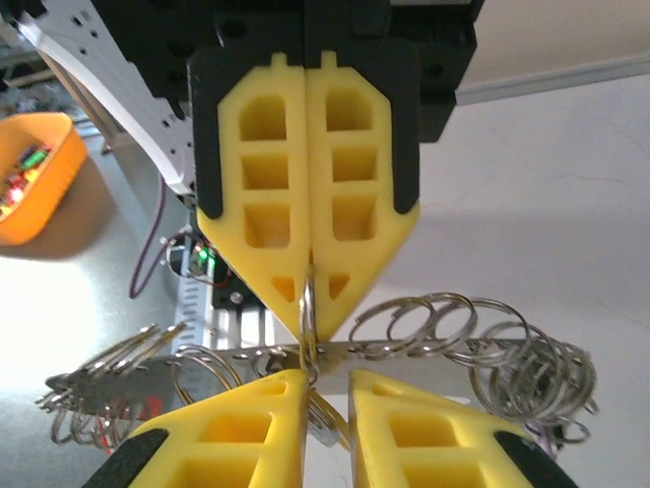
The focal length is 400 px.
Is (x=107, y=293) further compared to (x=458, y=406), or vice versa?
(x=107, y=293)

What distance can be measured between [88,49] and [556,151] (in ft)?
1.933

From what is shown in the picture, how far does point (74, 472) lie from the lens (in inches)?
16.57

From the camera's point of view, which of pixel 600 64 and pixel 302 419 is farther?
pixel 600 64

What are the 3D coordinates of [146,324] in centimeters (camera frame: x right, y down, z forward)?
(-22.6, 10.3, 50.9)

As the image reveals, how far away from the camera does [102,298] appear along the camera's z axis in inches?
21.25

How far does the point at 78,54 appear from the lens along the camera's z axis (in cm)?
34.0

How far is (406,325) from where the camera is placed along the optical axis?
0.462 m

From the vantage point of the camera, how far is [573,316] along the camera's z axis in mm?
441

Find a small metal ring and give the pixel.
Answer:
(306, 306)

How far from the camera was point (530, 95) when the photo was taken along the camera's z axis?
648 mm

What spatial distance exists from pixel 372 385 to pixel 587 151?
0.630 meters

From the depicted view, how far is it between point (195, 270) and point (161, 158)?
187mm

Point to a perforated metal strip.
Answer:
(406, 351)

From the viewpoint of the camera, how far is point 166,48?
0.106 meters

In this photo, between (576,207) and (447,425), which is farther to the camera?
(576,207)

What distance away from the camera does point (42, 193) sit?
60.6cm

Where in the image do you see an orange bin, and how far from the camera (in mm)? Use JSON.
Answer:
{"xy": [34, 186], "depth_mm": 588}

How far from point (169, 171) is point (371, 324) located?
0.280 m

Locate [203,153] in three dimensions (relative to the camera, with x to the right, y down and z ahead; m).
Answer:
(-0.026, -0.020, 0.087)
